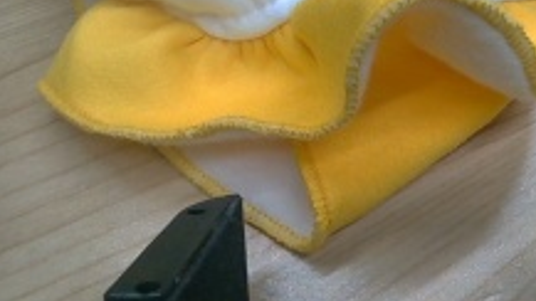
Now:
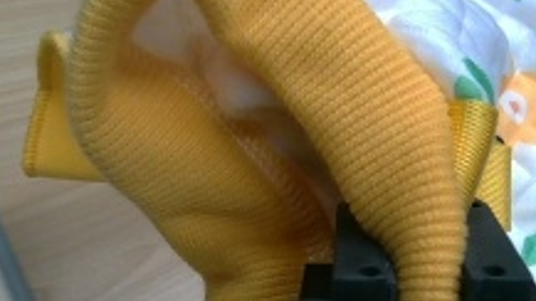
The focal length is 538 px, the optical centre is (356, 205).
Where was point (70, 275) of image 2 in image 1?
out of view
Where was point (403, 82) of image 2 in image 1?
moved
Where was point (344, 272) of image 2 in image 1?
on the gripper
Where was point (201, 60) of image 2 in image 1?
out of view
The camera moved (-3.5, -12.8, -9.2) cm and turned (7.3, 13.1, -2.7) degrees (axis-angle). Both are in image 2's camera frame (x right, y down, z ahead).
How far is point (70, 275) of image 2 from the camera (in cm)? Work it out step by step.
Match in image 1: out of view, so can't triangulate
Depth by eye: about 24.9 cm
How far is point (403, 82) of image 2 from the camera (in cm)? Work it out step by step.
Match in image 1: it moved, so can't triangulate
Depth by eye: about 8.3 cm
